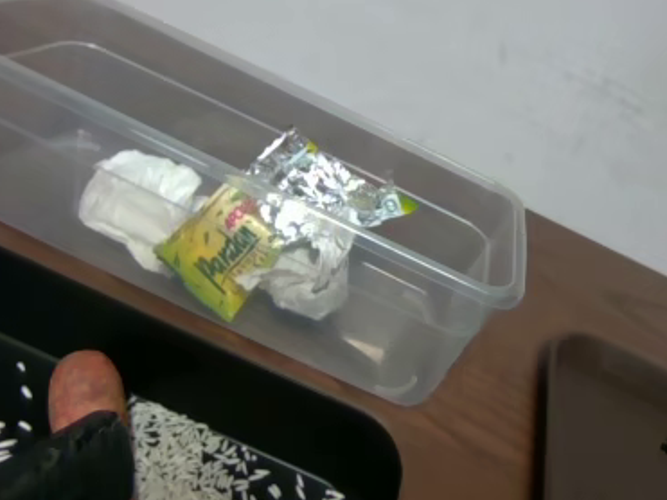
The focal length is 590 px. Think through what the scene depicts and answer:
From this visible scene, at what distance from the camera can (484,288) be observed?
0.873 ft

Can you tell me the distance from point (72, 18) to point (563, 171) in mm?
449

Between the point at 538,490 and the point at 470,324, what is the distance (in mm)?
112

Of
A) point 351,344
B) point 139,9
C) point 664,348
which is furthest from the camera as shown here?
point 139,9

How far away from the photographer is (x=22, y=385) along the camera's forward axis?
26.6cm

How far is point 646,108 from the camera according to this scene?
20.64 inches

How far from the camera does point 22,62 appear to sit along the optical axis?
35.7 centimetres

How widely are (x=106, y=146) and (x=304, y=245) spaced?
104 mm

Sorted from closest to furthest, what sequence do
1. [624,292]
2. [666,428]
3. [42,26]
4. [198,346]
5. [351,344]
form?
1. [198,346]
2. [351,344]
3. [42,26]
4. [666,428]
5. [624,292]

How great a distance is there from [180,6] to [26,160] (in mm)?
372

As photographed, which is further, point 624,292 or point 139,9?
point 139,9

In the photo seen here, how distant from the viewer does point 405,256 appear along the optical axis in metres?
0.266

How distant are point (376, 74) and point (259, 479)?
433mm

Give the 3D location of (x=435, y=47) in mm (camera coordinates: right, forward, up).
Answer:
(101, 557, 198)

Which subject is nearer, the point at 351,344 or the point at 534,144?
the point at 351,344

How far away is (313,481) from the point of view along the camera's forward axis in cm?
27.4

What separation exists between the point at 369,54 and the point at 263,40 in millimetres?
112

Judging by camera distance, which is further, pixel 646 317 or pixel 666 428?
pixel 646 317

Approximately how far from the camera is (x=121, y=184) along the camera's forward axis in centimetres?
29.5

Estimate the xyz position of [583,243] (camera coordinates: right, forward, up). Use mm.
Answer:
(262, 587, 6)

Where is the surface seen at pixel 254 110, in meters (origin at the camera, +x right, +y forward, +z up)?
(-0.051, 0.391, 0.092)

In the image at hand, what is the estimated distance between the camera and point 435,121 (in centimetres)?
59.1

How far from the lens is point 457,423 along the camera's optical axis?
332mm
